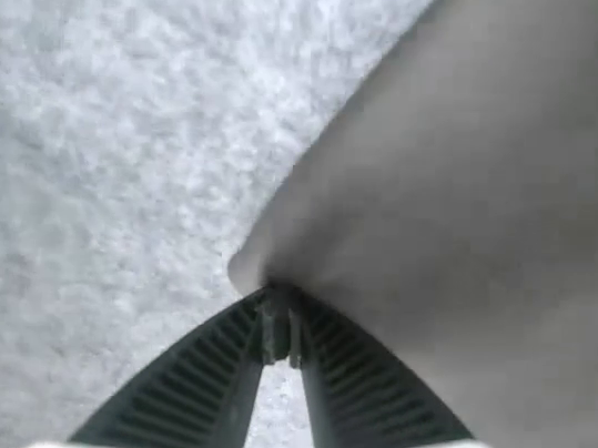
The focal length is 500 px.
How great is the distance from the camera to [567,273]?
12.9 centimetres

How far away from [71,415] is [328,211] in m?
0.124

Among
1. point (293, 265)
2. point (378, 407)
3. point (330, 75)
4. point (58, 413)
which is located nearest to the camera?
point (378, 407)

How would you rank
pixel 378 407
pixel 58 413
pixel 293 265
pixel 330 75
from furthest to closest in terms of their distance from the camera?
1. pixel 58 413
2. pixel 293 265
3. pixel 330 75
4. pixel 378 407

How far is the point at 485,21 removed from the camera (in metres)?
0.101

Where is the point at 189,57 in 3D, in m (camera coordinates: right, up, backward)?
(-0.024, 0.037, -0.111)

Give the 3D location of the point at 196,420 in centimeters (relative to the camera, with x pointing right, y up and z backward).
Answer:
(-1.8, -3.4, -8.8)

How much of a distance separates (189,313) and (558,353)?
10.5 centimetres

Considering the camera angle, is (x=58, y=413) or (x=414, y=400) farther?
(x=58, y=413)

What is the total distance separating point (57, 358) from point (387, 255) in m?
0.113

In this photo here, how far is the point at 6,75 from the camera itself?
0.381 ft

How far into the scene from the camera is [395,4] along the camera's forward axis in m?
0.102

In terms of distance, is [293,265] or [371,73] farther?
[293,265]

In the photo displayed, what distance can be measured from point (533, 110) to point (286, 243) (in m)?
0.067

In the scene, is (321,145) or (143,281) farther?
(143,281)

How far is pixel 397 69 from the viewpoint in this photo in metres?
0.108

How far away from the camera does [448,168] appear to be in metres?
0.117

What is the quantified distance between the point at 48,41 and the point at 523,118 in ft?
0.347

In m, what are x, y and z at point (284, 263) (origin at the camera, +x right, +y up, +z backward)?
(-0.004, -0.011, -0.136)

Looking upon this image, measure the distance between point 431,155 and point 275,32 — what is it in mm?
45

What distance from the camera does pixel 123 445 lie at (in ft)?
0.266

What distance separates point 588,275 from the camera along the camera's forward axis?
0.129 m

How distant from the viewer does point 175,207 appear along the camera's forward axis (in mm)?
131
